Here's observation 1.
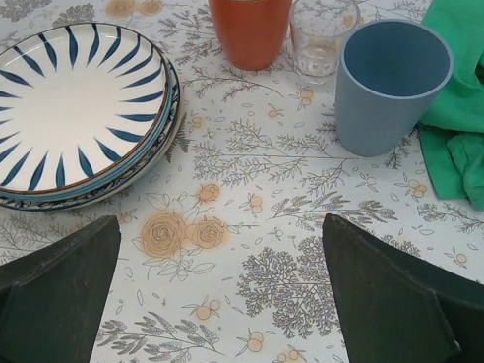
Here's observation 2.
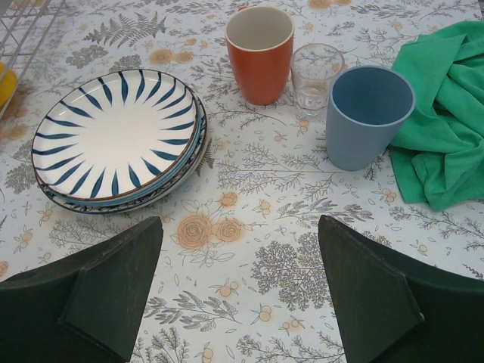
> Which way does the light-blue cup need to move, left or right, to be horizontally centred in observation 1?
left
